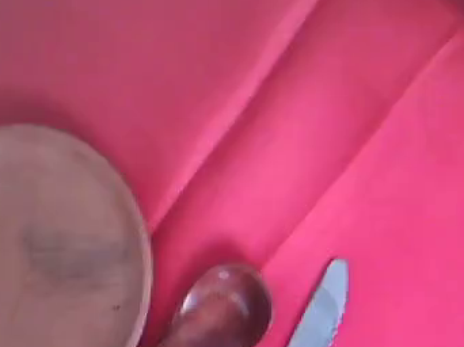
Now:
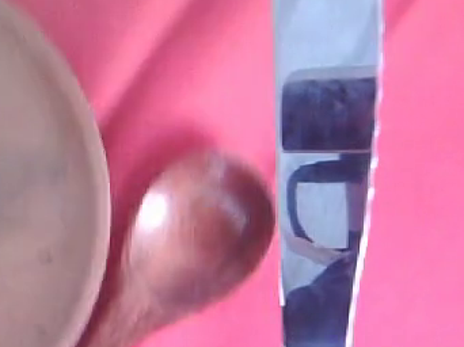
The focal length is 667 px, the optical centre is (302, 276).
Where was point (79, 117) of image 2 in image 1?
[138, 221]
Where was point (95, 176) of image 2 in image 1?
[145, 260]
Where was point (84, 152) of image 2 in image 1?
[140, 244]
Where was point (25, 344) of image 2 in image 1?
out of view
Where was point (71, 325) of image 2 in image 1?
out of view
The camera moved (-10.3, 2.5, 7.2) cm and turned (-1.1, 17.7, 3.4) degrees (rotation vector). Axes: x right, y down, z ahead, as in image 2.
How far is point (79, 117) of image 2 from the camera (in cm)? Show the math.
Match in image 1: (138, 221)
Lens distortion: small
Corrected for the turn = (138, 221) rotated by (1.1, -17.7, -3.4) degrees = (-111, 217)
Shift in x = -111 − 79 = -190 px
Pixels from centre = -111 − 302 = -413 px
Depth = (focal length × move right − pixels from centre × move ahead) ÷ shift = (667 × (-10.3) − (-413) × 7.2) ÷ (-190) = (-6870.1 − (-2973.6)) ÷ (-190) = -3896.5 ÷ (-190) = 20.5 cm
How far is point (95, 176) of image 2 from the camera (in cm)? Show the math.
Match in image 1: (145, 260)
Lens distortion: small
Corrected for the turn = (145, 260) rotated by (1.1, -17.7, -3.4) degrees = (-99, 261)
Shift in x = -99 − 95 = -194 px
Pixels from centre = -99 − 302 = -401 px
Depth = (focal length × move right − pixels from centre × move ahead) ÷ shift = (667 × (-10.3) − (-401) × 7.2) ÷ (-194) = (-6870.1 − (-2887.2)) ÷ (-194) = -3982.9 ÷ (-194) = 20.5 cm
